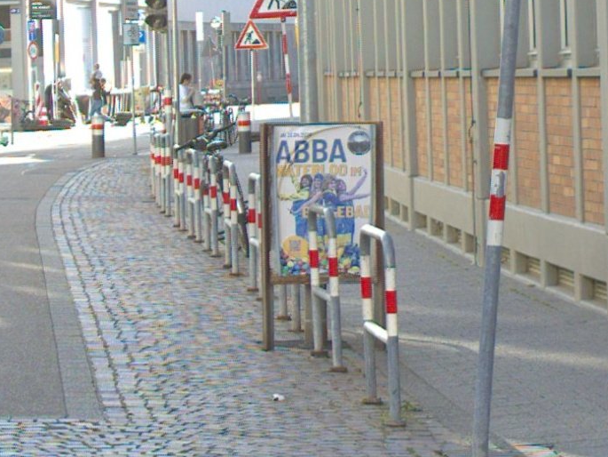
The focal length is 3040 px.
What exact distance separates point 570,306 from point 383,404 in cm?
468

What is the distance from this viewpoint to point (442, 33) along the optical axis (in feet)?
89.7

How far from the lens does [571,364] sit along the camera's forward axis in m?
15.7

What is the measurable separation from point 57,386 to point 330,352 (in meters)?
2.33

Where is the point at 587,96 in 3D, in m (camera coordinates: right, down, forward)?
(1.79, -0.83, 19.28)

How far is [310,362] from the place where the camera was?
54.0ft

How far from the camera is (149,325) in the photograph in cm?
1860

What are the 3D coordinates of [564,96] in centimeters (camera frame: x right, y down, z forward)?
(172, -87, 2013)

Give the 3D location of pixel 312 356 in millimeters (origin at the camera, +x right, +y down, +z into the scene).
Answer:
(48, 697, 16830)

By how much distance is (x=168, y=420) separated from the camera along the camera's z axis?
546 inches

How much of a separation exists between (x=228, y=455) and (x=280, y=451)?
38 cm

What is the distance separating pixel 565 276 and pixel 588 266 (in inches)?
27.0

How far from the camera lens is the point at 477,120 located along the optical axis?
24629 mm

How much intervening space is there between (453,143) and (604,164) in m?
7.74

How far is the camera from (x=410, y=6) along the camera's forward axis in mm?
31063

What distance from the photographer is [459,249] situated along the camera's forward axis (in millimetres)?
25000

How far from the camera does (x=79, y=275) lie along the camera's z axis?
76.1ft
